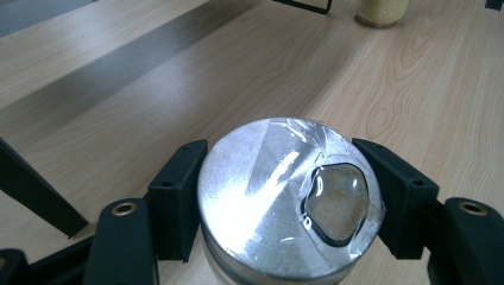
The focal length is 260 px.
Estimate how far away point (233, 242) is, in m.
0.070
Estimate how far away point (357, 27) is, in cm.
54.0
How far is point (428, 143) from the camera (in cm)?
32.9
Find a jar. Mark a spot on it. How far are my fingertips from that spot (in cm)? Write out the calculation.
Where the fingertips would meet: pixel (273, 159), depth ~ 11.4 cm
Jar: pixel (380, 13), depth ~ 50.4 cm
Ahead = object depth - fingertip depth = 50.4 - 11.4 = 39.0 cm
Right of the fingertips ~ 24.4 cm
Down from the fingertips ~ -26.1 cm
Distance = sqrt(ahead**2 + right**2 + down**2) = sqrt(39.0**2 + 24.4**2 + (-26.1)**2) = 52.9 cm
